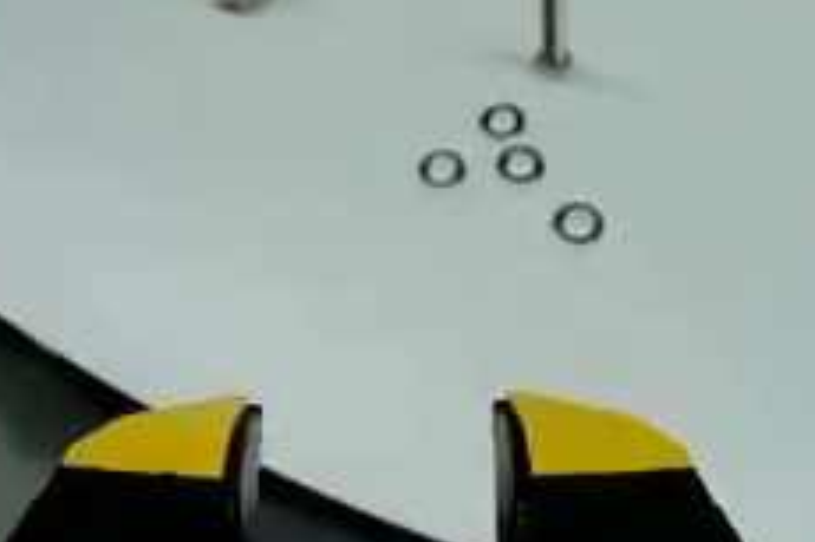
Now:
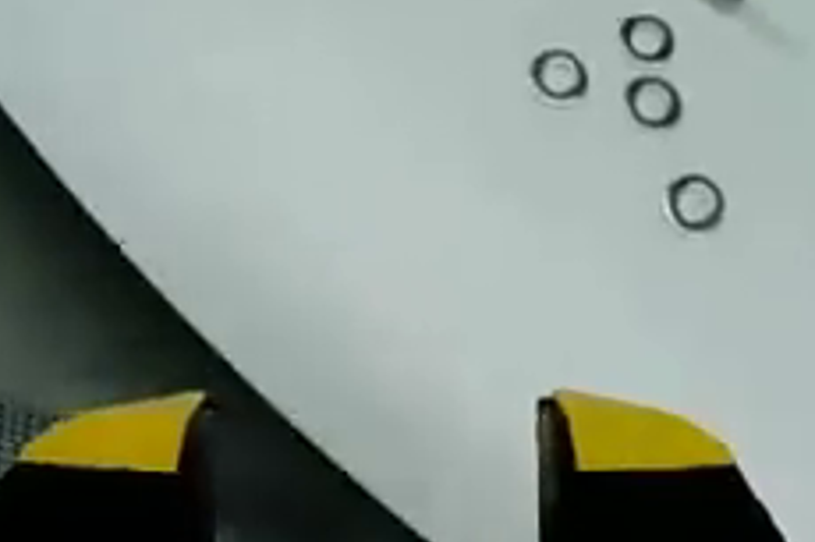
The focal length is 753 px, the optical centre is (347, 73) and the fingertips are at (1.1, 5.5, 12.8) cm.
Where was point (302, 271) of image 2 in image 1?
[275, 374]
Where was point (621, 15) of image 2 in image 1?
[479, 110]
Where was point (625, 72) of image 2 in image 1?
[492, 150]
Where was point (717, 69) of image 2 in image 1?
[567, 125]
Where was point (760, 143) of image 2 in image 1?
[619, 171]
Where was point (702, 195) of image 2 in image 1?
[582, 218]
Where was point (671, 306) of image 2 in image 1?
[581, 308]
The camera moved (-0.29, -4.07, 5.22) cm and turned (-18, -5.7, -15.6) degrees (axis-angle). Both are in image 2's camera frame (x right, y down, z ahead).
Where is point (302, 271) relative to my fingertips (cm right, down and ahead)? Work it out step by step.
Same point in image 1: (275, 374)
Lens distortion: too large to triangulate
Depth ≈ 21.9 cm
Right of the camera = (x − centre x) × depth / focal length = (302 − 347) × 21.9 / 753 = -1.3 cm
Down from the camera = (y − centre y) × depth / focal length = (271 − 73) × 21.9 / 753 = 5.8 cm
From the fingertips = (right, down, depth) − fingertips = (-1.3, 5.8, 21.9) − (1.1, 5.5, 12.8) = (-2.4, 0.3, 9.1) cm
Would the fingertips close on that exact spot? no
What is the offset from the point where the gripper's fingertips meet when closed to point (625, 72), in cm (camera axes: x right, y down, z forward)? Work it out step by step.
Same point in image 1: (492, 150)
Lens distortion: small
Corrected for the turn = (492, 150) rotated by (18, 5.7, 15.6) degrees = (578, -39)
Disparity in y = -39 − 72 = -111 px
Pixels from centre = -39 − 73 = -112 px
Depth = (focal length × move down − pixels from centre × move ahead) / disparity = (753 × (-4.07) − (-112) × 5.22) / (-111) = (-3064.71 − (-584.64)) / (-111) = -2480.07 / (-111) = 22.3 cm
Right of the camera ≈ 8.6 cm
Down from the camera ≈ 0.0 cm
From the fingertips = (right, down, depth) − fingertips = (8.6, 0.0, 22.3) − (1.1, 5.5, 12.8) = (7.5, -5.5, 9.5) cm
Would the fingertips close on that exact spot? no
